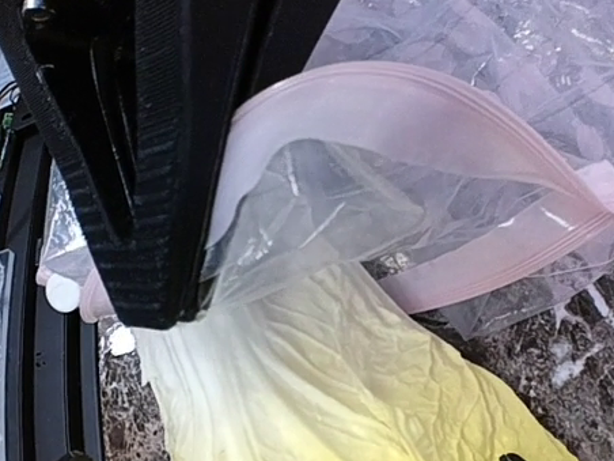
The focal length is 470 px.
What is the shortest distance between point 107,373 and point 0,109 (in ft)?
0.786

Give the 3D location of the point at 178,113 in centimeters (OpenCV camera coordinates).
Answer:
(-1.8, -1.6, 6.1)

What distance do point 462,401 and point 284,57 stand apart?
0.087 m

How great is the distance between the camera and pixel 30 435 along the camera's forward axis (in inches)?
6.91

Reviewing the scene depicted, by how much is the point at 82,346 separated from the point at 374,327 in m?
0.150

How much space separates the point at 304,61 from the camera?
7.8 centimetres

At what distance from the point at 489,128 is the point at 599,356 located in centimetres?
13.7

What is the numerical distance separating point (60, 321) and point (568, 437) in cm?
23.1

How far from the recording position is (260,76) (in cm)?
7.1

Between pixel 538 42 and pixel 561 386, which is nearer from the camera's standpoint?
pixel 561 386

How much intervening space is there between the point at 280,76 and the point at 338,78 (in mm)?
12

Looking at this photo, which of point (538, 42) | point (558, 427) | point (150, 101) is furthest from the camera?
point (538, 42)

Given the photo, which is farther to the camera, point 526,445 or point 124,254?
point 526,445

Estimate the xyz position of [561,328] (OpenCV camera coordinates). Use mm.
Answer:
(104, 39, 167)

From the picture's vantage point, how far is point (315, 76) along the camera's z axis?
0.219 feet

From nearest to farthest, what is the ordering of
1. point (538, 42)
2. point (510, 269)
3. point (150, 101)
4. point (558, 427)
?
point (150, 101) < point (510, 269) < point (558, 427) < point (538, 42)

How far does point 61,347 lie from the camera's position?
0.645 feet

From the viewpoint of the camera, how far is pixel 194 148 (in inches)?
2.53

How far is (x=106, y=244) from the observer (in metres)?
0.076

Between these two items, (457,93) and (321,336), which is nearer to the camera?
(457,93)

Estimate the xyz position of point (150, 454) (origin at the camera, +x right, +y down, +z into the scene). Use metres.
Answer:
(-0.064, 0.091, 0.167)

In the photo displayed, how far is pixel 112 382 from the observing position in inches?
7.30

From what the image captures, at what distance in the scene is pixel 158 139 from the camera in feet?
0.208
